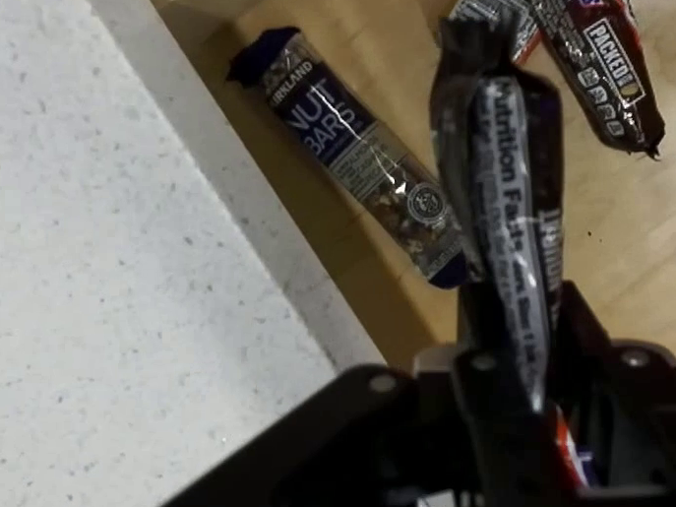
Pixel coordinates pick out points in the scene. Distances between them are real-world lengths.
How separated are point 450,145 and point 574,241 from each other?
0.745 ft

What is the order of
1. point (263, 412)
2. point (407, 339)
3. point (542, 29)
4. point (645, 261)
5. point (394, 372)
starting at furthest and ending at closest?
point (407, 339) → point (645, 261) → point (542, 29) → point (263, 412) → point (394, 372)

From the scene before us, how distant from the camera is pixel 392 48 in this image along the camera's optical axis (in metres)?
0.350

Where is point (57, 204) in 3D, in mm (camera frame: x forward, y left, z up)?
(246, 92, 16)

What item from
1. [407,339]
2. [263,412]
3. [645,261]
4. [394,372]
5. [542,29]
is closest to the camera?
[394,372]

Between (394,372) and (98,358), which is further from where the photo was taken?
(98,358)

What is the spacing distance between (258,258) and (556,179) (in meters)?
0.116

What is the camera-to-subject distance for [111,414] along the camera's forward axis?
268 mm

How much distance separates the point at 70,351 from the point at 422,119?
194 millimetres

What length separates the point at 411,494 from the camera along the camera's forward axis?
0.402 feet

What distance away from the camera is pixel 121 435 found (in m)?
0.270

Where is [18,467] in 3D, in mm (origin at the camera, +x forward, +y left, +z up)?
(290, 124, -83)

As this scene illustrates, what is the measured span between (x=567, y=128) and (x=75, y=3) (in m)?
0.220

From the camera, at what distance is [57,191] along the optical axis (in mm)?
244

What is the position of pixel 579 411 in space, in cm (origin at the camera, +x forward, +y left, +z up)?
(13.5, -4.6, -3.0)

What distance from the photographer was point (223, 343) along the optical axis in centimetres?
24.4

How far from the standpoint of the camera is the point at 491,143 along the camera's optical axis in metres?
0.135

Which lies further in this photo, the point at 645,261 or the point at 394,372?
the point at 645,261

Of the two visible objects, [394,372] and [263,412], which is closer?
[394,372]

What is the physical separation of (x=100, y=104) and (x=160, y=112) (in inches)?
0.79

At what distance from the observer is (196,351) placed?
0.815ft

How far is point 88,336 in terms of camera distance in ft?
0.851

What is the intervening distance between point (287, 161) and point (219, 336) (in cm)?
15.7
